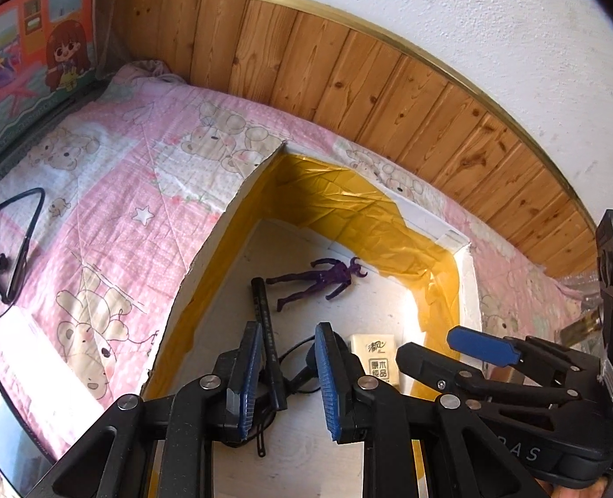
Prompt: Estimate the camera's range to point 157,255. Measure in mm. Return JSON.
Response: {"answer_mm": 261}

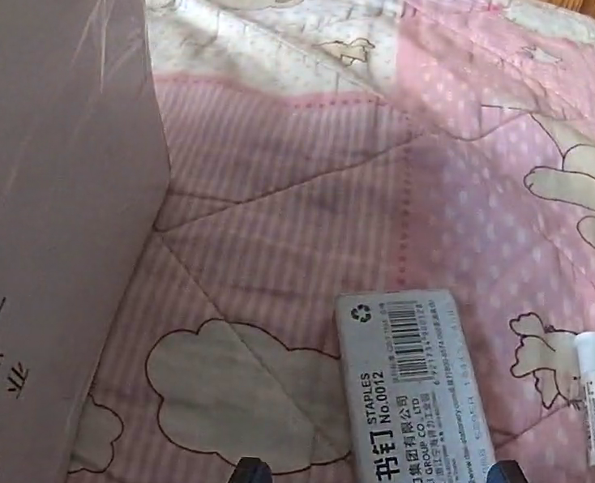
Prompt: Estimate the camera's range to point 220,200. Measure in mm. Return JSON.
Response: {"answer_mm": 192}

